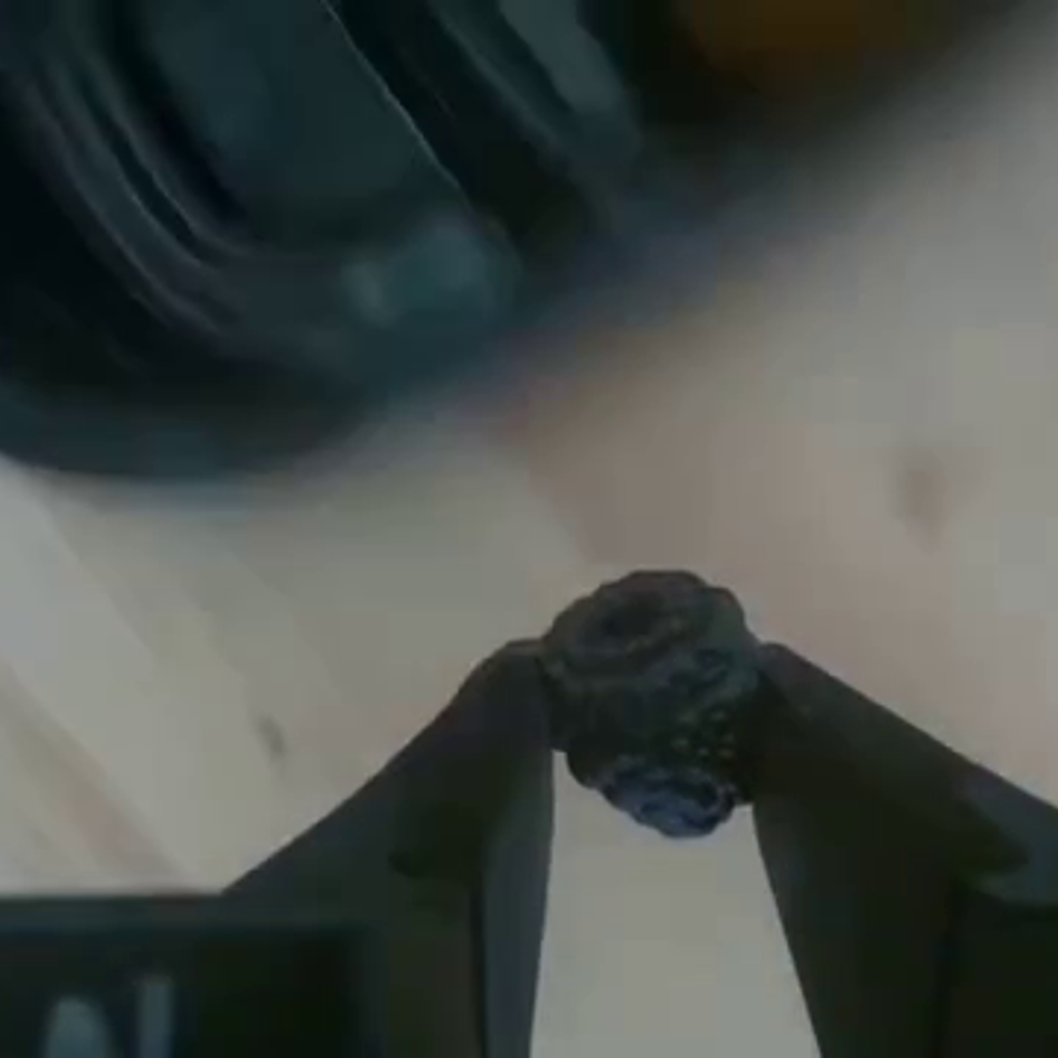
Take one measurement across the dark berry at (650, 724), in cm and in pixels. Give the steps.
Actual span ≈ 2.6 cm
Opposite edges: (650, 571), (650, 827)
Apparent span = 827 - 571 = 256 px
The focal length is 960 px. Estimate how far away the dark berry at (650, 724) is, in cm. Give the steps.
Distance = focal length × actual span / apparent span = 960 × 2.6 / 256 = 9.8 cm
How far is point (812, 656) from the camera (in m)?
0.166
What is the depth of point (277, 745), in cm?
17.2
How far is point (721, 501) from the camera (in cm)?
16.7
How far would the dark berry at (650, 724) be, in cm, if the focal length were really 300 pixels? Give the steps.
Distance = focal length × actual span / apparent span = 300 × 2.6 / 256 = 3.0 cm
